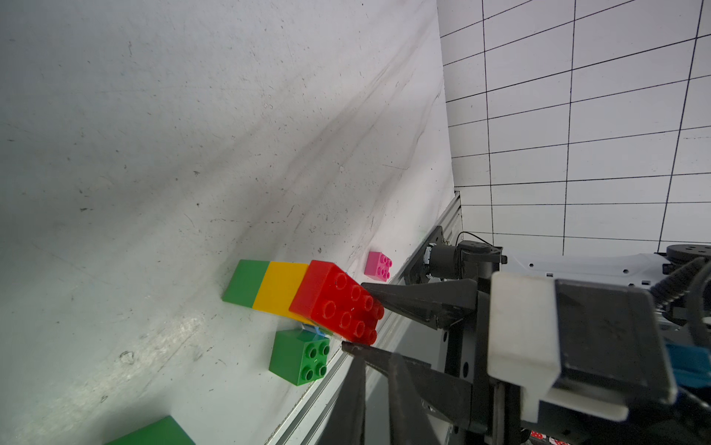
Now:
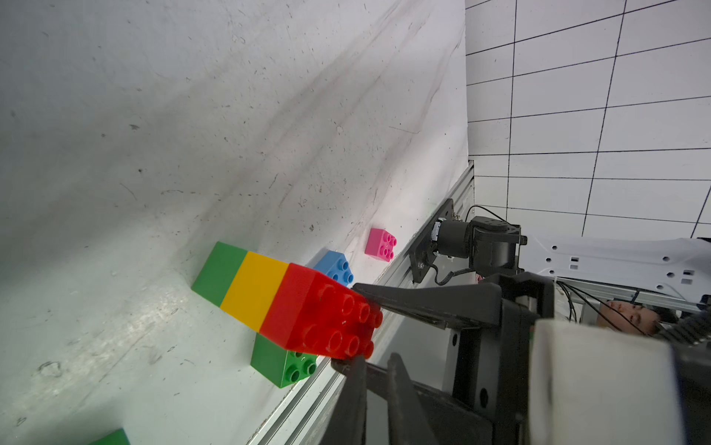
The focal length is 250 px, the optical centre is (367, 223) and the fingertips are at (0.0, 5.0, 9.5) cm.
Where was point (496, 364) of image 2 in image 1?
[474, 341]
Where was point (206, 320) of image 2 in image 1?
[236, 326]
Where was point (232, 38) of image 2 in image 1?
[264, 105]
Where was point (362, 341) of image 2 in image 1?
[366, 328]
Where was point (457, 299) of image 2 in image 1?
[443, 293]
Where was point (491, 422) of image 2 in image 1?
[470, 384]
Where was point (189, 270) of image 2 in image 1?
[226, 282]
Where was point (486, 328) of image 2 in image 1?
[466, 316]
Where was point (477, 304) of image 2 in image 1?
[458, 295]
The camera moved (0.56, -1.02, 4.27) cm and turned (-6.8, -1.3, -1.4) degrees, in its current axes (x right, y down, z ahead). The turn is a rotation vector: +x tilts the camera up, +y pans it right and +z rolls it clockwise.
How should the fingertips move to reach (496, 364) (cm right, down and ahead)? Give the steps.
Same point in image 1: (474, 341)
Lens distortion: small
Without the rotation = (474, 341) rotated by (6.8, 1.3, 1.4) degrees = (473, 310)
Disparity in y = 310 - 364 = -54 px
Pixels from centre = 310 - 223 = 87 px
Depth = (focal length · move down - pixels from centre · move ahead) / disparity = (250 · (-1.02) - 87 · 4.27) / (-54) = (-255 - 371.49) / (-54) = -626.49 / (-54) = 11.6 cm
Right of the camera ≈ 6.0 cm
Down from the camera ≈ 6.1 cm
Offset = (right, down, depth) - fingertips = (6.0, 6.1, 11.6) - (0.0, 5.0, 9.5) = (6.0, 1.1, 2.1) cm
Between the fingers? no
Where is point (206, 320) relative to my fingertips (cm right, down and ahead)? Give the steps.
Same point in image 1: (236, 326)
Lens distortion: small
Without the rotation = (236, 326) rotated by (6.8, 1.3, 1.4) degrees = (246, 289)
Disparity in x = 246 - 206 = 40 px
Pixels from centre = 246 - 367 = -121 px
Depth = (focal length · move right - pixels from centre · move ahead) / disparity = (250 · 0.56 - (-121) · 4.27) / 40 = (140 - (-516.67)) / 40 = 656.67 / 40 = 16.4 cm
Right of the camera ≈ -10.6 cm
Down from the camera ≈ 5.9 cm
Offset = (right, down, depth) - fingertips = (-10.6, 5.9, 16.4) - (0.0, 5.0, 9.5) = (-10.6, 0.9, 6.9) cm
Between the fingers? no
